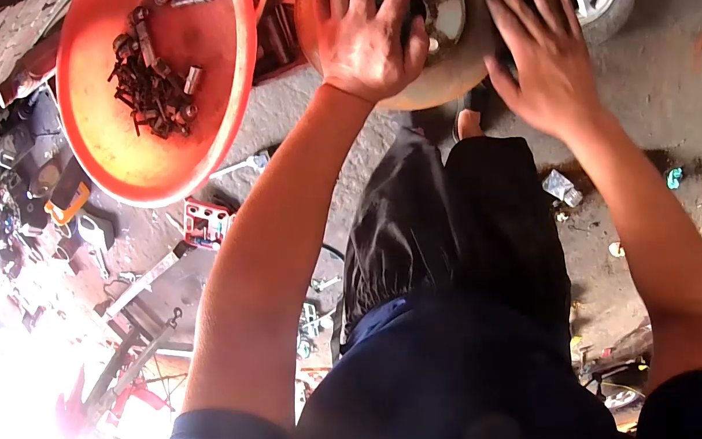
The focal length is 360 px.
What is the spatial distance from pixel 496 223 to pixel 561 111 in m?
0.311

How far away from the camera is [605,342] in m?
1.840

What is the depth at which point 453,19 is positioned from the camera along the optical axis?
0.326 meters

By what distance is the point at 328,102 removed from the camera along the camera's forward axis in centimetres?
36.2

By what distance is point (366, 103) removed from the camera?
378 mm

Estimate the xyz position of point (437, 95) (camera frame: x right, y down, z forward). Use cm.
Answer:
(10.1, -15.5, 41.2)

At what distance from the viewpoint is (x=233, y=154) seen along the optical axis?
4.753 feet

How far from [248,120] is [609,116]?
126.7 cm

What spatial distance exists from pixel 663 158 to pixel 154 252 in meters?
2.682

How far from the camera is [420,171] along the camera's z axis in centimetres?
76.8

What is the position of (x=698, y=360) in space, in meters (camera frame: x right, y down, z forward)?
(0.301, 0.120, 0.180)

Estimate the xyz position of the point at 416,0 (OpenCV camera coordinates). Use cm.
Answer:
(5.5, -22.6, 31.1)

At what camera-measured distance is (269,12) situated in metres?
0.438

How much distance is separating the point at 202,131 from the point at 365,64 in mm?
273

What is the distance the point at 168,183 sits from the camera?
0.442 meters

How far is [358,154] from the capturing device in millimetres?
1337
